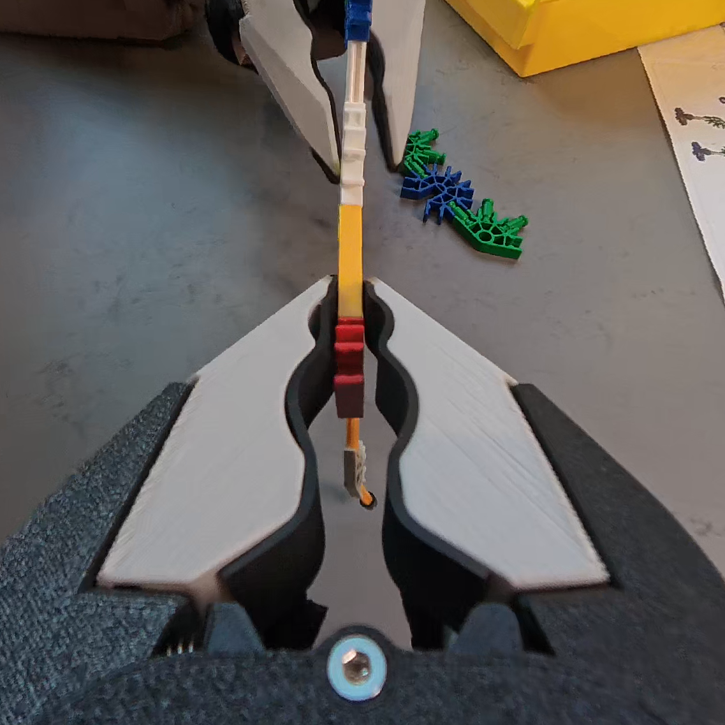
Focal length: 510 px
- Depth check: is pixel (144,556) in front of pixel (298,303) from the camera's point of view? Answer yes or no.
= Yes
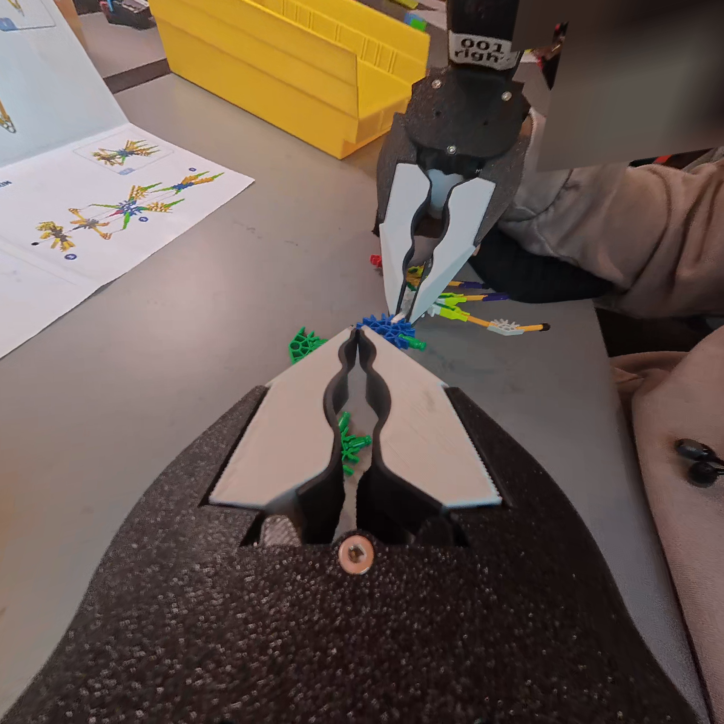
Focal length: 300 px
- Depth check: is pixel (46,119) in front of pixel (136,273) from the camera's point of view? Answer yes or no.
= No
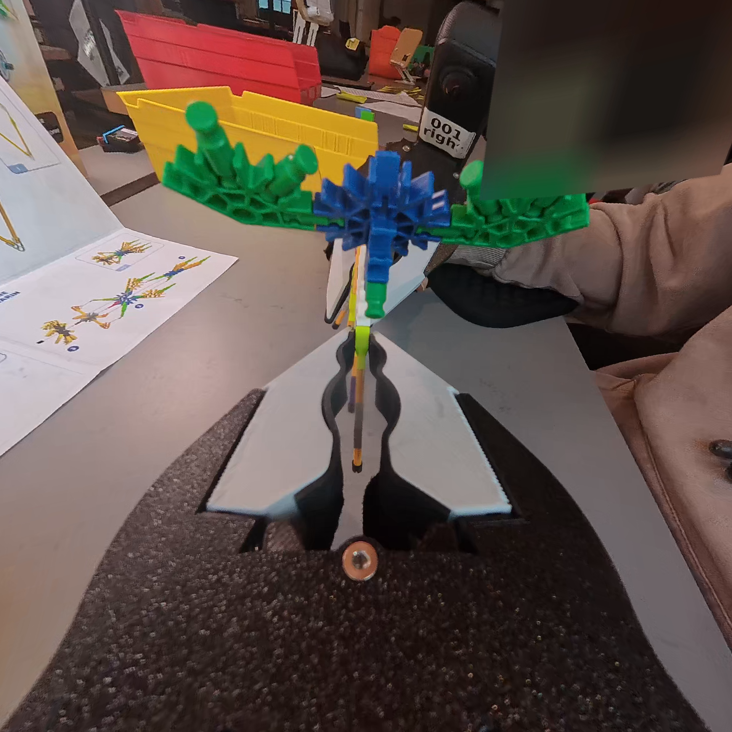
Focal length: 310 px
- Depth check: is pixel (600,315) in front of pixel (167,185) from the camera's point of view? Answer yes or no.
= No
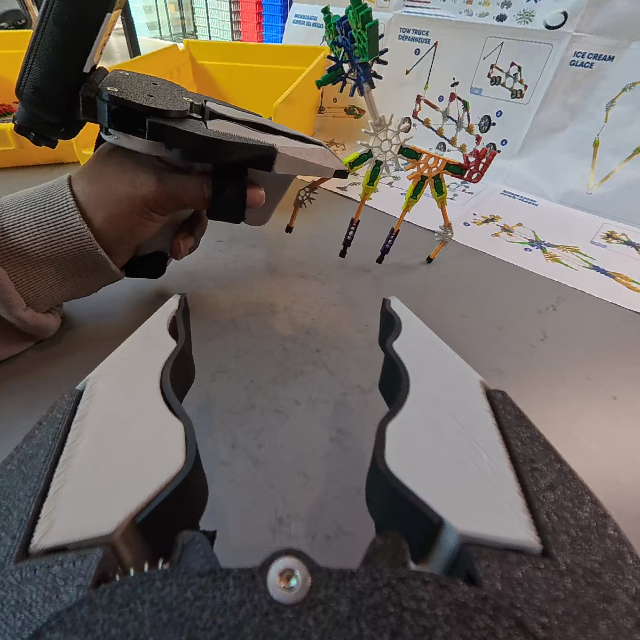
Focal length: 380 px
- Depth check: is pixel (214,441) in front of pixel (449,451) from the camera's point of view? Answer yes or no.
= No
